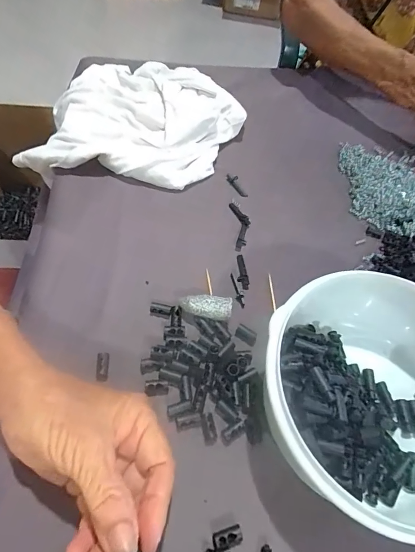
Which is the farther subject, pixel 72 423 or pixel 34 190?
pixel 34 190

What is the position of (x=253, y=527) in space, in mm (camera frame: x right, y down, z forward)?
(31, 169, 254)

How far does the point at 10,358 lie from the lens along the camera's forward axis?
234 millimetres

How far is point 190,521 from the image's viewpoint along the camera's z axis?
25.3 centimetres

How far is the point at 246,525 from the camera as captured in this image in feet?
0.835

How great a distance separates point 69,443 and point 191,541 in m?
0.112

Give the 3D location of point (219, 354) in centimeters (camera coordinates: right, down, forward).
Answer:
(1.0, 6.4, 30.2)

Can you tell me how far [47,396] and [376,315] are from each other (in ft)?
0.832

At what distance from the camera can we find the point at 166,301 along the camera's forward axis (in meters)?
0.331

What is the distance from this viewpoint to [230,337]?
0.315 m

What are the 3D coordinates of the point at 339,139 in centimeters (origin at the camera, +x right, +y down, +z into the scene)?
(17.9, -18.5, 46.9)

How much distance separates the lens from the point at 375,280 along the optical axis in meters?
0.274

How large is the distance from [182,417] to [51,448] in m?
0.098

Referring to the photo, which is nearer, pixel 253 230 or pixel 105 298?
pixel 105 298

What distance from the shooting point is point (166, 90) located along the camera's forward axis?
0.418 metres

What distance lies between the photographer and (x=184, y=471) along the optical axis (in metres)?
0.268

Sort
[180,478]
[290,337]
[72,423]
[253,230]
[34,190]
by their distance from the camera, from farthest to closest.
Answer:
1. [34,190]
2. [253,230]
3. [290,337]
4. [180,478]
5. [72,423]

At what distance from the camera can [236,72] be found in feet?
1.699

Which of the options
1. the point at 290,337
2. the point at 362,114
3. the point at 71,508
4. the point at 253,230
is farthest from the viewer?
the point at 362,114

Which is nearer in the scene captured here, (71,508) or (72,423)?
(72,423)

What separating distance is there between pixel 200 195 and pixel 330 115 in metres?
0.256

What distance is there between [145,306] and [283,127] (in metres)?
0.318

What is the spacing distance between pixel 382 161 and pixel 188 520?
42.8 centimetres
